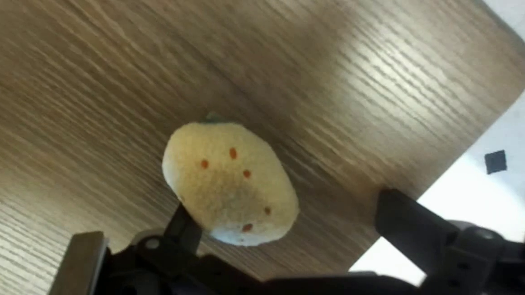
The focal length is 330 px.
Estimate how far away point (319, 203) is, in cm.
15.5
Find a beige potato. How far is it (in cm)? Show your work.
Position in the image: (231, 180)
Opposite edges: (188, 212), (274, 151)
Apparent span = sqrt((274 - 188)^2 + (212 - 151)^2) = 105 px
Physical span: about 4.2 cm
Depth = focal length * physical span / apparent span = 330 * 4.2 / 105 = 13.2 cm
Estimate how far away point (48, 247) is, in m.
0.160
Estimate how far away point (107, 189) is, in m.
0.151
